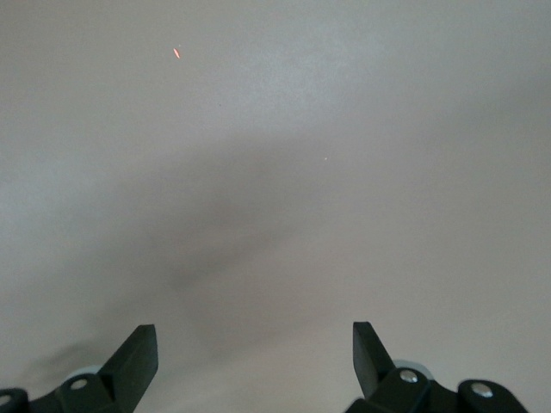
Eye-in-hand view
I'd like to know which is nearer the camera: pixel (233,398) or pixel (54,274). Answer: Looks like pixel (54,274).
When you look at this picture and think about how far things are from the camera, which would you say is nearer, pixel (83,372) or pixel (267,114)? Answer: pixel (267,114)
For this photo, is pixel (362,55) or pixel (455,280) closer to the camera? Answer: The nearer one is pixel (362,55).
